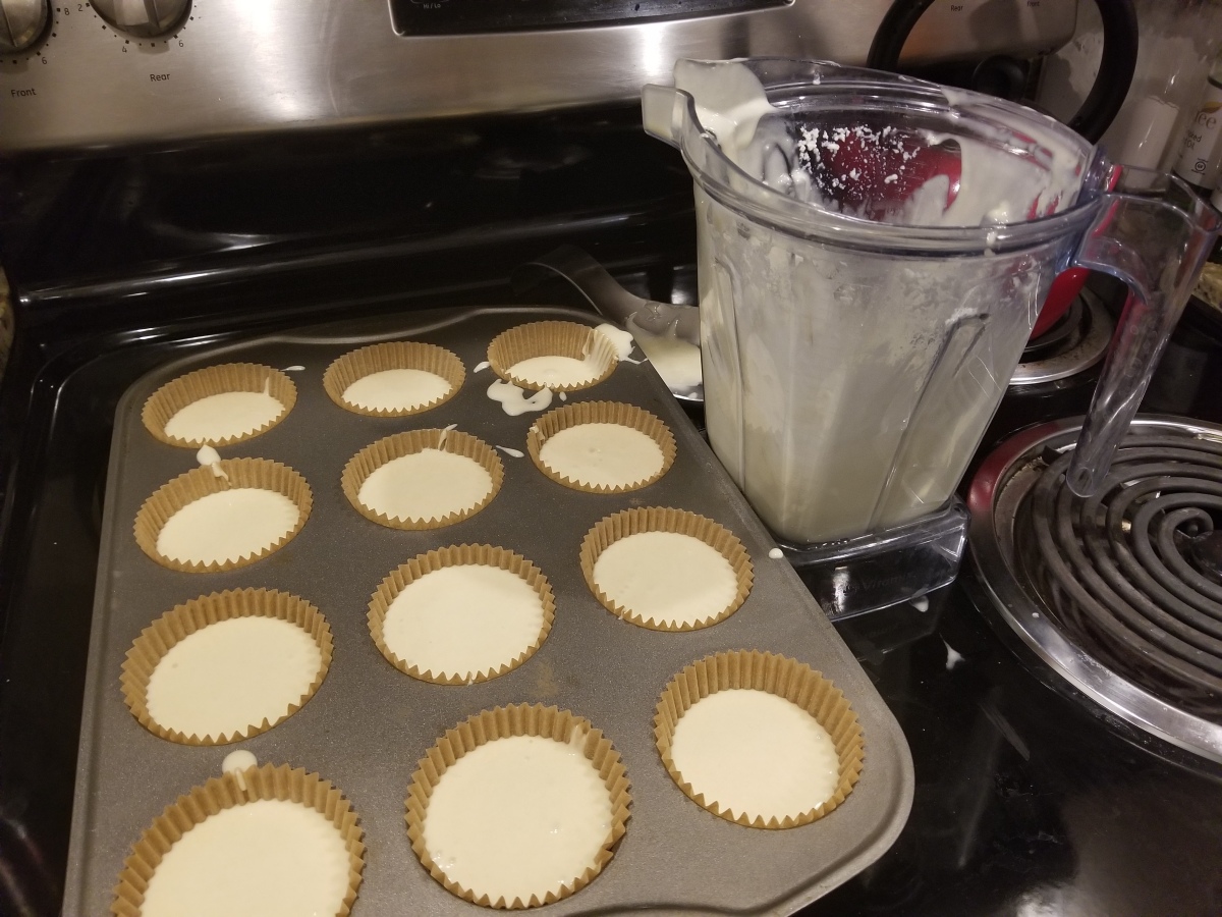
From the viewpoint of this photo, the brown paper liner located at (202, 618) is 0.396 metres away.
Of point (915, 59) and point (933, 618), nearest the camera position is point (933, 618).
The white batter in liner located at (517, 817) sits 0.346 metres from the camera.
The distance from the camera to the paper cupcake liner located at (507, 729) comes out to 0.364 metres.
By my estimate, point (1135, 662) is 0.375 metres from the camera.
The actual distance between the paper cupcake liner located at (507, 729) and the brown paper liner located at (202, 618) is close to 0.121 metres.
Looking through the camera, point (686, 467) is about 0.447 metres away.
